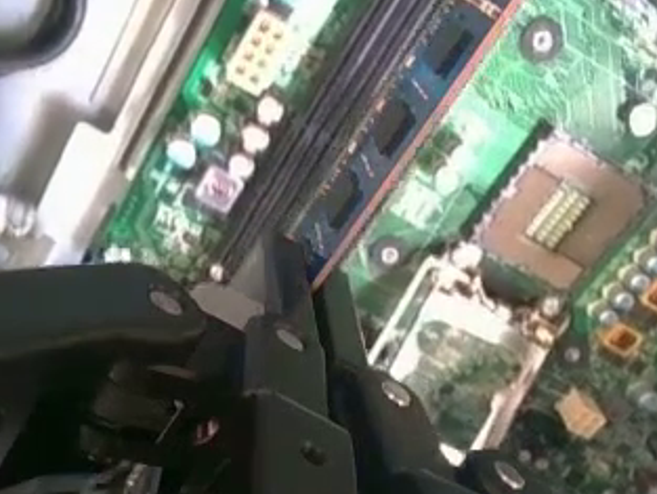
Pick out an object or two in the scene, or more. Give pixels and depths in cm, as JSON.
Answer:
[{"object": "ram", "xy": [412, 118], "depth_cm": 14.9}]

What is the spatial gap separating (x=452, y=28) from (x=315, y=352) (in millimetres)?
63

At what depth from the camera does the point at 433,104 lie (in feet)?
0.476

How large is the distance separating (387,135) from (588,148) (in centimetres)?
12.0

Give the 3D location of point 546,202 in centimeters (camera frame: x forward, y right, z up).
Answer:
(26.0, 6.6, 1.3)

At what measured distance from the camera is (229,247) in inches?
9.92

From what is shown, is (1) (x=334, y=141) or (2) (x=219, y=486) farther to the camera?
(1) (x=334, y=141)

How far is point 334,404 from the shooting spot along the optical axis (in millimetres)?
123

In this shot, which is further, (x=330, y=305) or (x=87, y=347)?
(x=330, y=305)

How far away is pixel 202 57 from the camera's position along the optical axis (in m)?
0.233

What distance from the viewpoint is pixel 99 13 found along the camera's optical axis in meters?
0.240

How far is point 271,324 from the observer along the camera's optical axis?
0.126 meters

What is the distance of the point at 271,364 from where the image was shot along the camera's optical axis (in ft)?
0.374

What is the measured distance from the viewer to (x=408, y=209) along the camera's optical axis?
25.8 cm

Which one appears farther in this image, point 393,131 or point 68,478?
point 393,131

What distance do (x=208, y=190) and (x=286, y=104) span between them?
0.111ft

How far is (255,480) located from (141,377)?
30mm

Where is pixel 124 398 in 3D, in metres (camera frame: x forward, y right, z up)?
(0.107, -0.027, -0.020)
